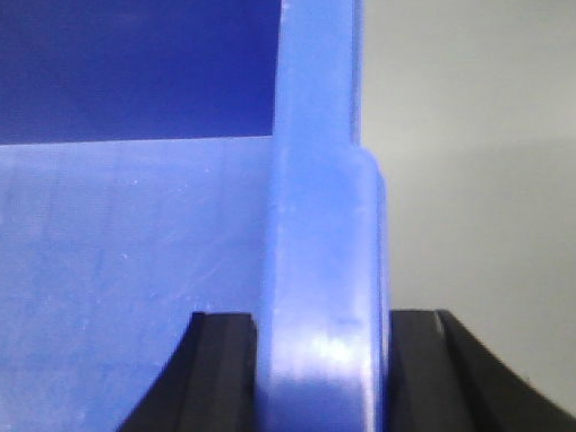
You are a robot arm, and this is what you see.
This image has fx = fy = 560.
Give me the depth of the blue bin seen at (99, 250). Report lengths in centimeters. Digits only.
30.5
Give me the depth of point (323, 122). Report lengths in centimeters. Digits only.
11.2
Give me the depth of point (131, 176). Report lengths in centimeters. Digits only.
31.5
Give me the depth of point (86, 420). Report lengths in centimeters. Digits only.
26.8
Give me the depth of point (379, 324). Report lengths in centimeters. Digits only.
9.7
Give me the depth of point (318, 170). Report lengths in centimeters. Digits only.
10.7
